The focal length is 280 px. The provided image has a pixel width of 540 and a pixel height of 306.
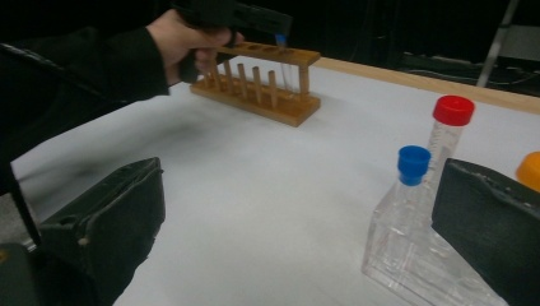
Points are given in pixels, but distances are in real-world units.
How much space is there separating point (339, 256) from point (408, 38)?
2191 mm

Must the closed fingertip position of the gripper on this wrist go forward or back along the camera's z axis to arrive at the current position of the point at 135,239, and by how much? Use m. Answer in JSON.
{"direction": "back", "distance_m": 0.040}

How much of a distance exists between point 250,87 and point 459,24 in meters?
1.95

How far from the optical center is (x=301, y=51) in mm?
388

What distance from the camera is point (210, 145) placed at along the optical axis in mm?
380

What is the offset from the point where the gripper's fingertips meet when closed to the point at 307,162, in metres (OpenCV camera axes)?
(0.037, 0.003, 0.220)

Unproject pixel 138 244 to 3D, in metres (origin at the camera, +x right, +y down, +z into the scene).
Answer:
(-0.035, 0.024, 0.074)

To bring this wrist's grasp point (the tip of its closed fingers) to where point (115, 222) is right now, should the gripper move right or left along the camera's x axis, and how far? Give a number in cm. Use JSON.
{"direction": "left", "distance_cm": 4.5}

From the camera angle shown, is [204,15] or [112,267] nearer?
[112,267]

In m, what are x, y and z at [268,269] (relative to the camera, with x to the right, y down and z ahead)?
(-0.001, 0.097, 0.231)

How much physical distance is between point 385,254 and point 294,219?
0.298 ft

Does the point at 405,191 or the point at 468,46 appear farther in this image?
the point at 468,46

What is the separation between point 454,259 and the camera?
6.27 inches

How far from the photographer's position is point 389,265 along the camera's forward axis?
20.5 cm

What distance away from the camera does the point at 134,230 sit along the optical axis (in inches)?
2.82

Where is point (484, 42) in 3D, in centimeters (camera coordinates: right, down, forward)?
(137.1, -70.4, 174.3)

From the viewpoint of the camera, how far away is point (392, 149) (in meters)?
0.33

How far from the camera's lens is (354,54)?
5.073 ft

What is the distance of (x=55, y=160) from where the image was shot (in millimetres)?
391

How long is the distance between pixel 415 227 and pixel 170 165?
289mm

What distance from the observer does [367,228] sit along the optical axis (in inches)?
9.94

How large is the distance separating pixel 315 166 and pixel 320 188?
0.116 feet

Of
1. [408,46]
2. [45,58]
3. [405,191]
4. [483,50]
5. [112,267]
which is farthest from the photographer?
[408,46]

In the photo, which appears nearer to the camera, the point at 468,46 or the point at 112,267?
the point at 112,267

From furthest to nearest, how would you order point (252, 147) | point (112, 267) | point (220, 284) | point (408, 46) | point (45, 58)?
point (408, 46), point (252, 147), point (45, 58), point (220, 284), point (112, 267)

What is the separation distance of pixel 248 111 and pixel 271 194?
18.3cm

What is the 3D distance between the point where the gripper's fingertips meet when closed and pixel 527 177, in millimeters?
117
